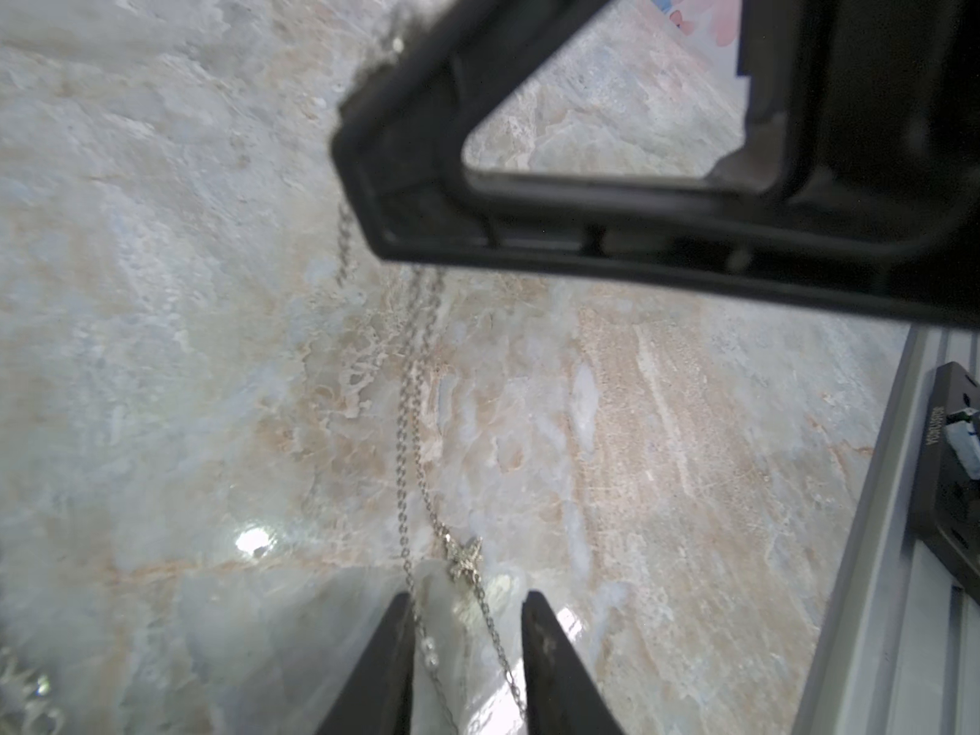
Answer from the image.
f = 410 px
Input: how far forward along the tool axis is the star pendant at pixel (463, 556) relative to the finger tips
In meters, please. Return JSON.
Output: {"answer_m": 0.023}
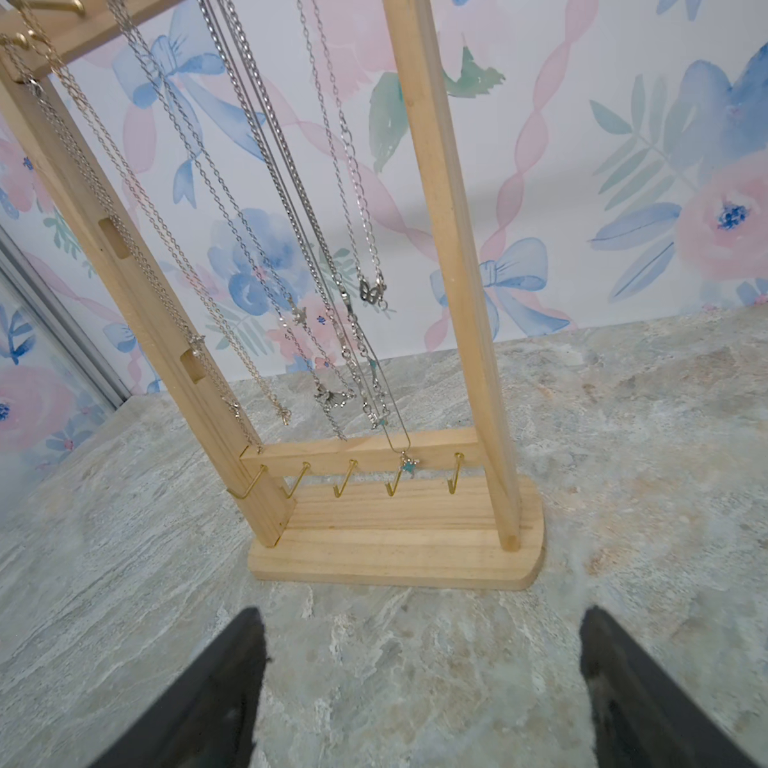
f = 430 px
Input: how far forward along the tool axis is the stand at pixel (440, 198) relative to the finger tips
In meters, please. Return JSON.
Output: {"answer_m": 0.148}
